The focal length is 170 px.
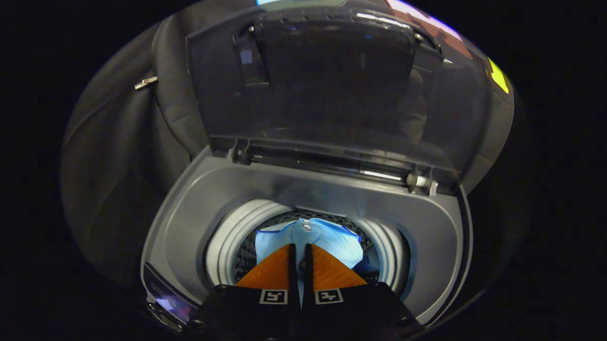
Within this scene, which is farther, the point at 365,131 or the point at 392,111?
the point at 365,131

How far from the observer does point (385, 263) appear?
17.1 cm

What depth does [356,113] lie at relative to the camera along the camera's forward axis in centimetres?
15.2

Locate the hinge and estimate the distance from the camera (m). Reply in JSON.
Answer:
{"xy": [328, 163], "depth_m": 0.201}

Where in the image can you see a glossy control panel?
(168, 297)

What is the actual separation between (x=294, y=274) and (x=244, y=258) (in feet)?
0.464

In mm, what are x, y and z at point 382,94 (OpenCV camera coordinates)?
(74, -83, 129)

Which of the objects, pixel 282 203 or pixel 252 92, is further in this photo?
pixel 282 203

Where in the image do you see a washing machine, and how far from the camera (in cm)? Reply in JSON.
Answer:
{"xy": [196, 203], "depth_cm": 17.9}

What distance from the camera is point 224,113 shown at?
18.9cm

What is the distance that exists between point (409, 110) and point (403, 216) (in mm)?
153

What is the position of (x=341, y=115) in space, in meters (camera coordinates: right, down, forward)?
(0.039, -0.065, 0.157)

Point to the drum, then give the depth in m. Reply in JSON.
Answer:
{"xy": [237, 233], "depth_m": 0.206}

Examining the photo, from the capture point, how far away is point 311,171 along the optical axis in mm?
201

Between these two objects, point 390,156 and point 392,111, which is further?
point 390,156

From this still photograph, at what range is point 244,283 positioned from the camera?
72mm

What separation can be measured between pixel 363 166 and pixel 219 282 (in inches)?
10.39

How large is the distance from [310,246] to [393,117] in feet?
0.535

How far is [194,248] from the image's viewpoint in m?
0.161

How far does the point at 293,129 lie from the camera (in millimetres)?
183

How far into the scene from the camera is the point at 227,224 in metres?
0.213

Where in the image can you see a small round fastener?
(306, 226)
